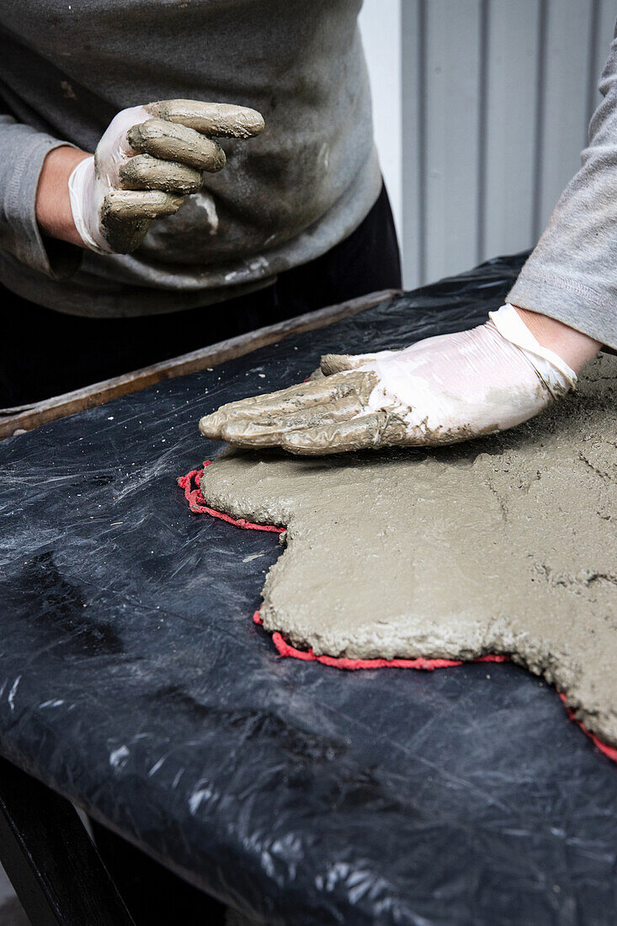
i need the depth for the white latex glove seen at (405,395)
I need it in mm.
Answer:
567 mm
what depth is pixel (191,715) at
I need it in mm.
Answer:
424 mm
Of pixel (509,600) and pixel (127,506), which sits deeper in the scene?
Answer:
pixel (127,506)
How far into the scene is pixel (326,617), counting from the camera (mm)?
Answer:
457 mm
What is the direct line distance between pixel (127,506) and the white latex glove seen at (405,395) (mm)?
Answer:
175 mm
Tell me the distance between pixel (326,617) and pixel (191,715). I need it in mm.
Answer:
76 mm
